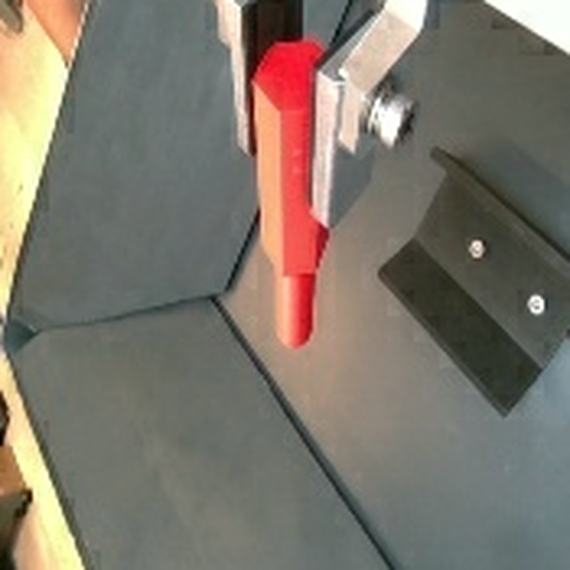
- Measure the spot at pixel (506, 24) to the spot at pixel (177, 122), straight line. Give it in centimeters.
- approx. 29.2 cm
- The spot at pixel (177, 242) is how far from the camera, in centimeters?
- approx. 52.3 cm
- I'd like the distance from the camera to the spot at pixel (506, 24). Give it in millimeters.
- approx. 376 mm
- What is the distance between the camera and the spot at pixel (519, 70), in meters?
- approx. 0.369 m
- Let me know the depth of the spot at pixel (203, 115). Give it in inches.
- approx. 19.0 in
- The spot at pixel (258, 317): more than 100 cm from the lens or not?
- nope
